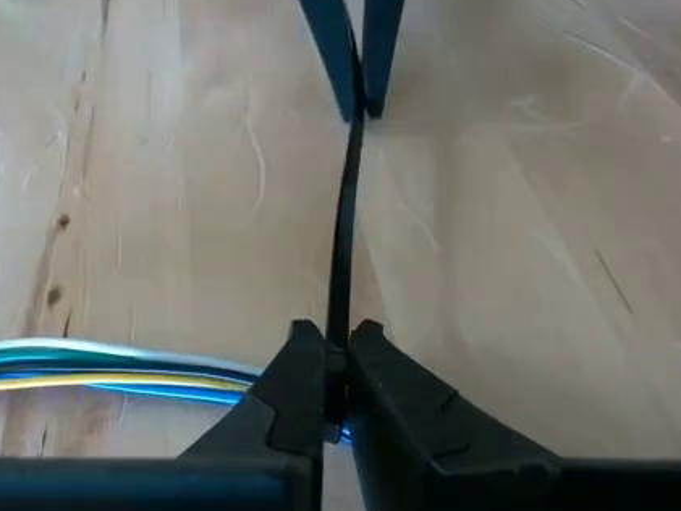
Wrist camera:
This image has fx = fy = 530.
Q: Give an estimate of the distance between pixel <86, 157> and pixel <274, 253>. [cm] Digits only.
A: 6.2
Q: Of the two, pixel <86, 157> and pixel <160, 338>, which one is farther back?
A: pixel <86, 157>
Q: How much distance lies between pixel <160, 338> and pixel <456, 135>, point to point (cm)? Digits only.
A: 7.8
Q: Looking at this photo, what's the depth of pixel <456, 135> (cm)? Digits only.
A: 12.0
